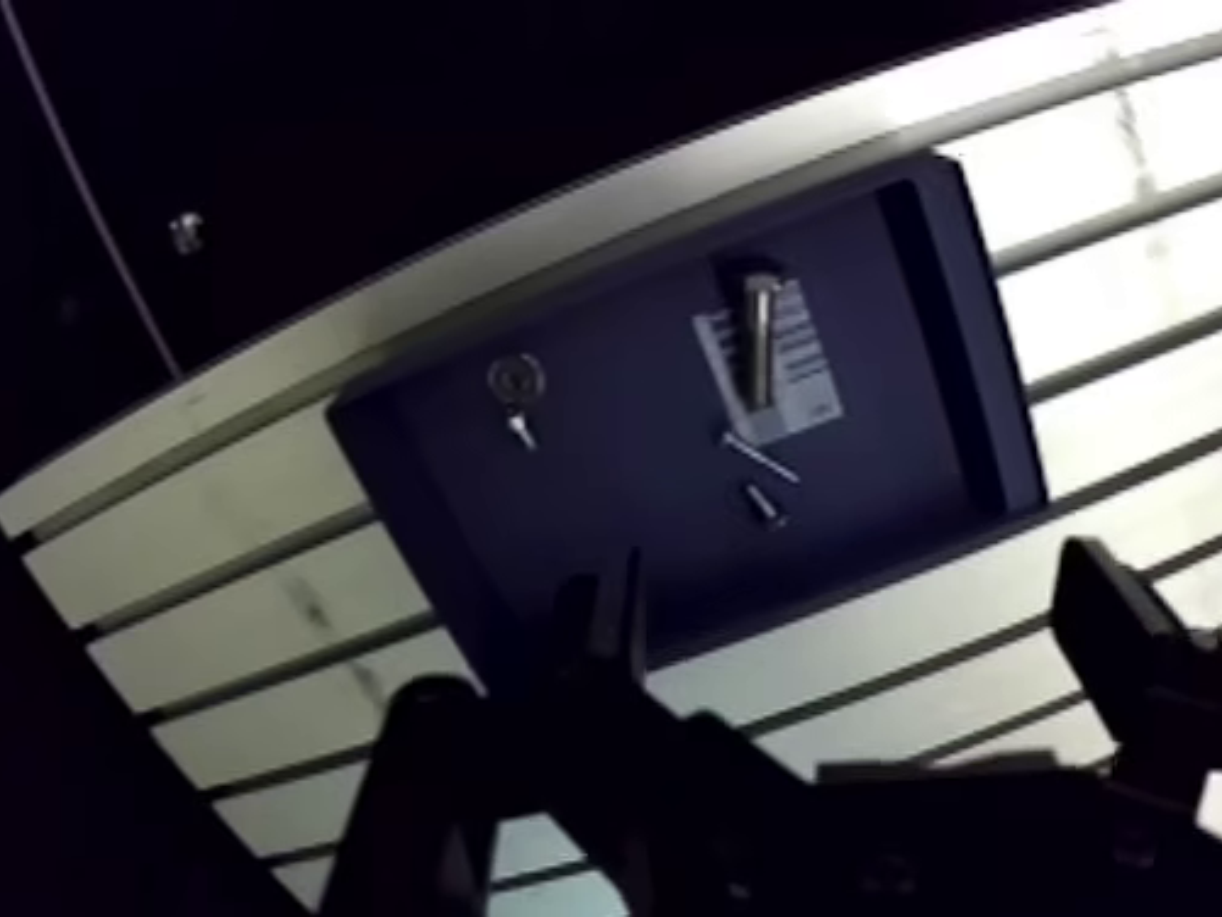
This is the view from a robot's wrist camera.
Q1. Sanity check: how long is the dark tray really? In cm, please. Reply in plain English.
A1. Judging from the image, the dark tray is about 20.7 centimeters long.

Q2. Range to the dark tray? In cm, please. Reply in plain English.
A2. The camera sees the dark tray at a depth of 32.4 centimeters.

